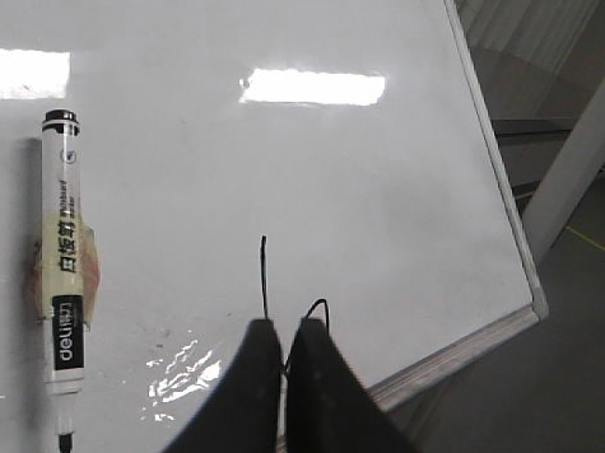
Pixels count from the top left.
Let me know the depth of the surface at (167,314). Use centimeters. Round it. 30 cm.
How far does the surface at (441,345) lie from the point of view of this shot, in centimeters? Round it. 47 cm.
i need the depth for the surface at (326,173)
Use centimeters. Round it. 42 cm.
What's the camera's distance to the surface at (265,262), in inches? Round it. 14 in.
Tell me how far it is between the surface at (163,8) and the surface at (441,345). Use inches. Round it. 12 in.
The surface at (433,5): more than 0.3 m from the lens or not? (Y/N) Y.
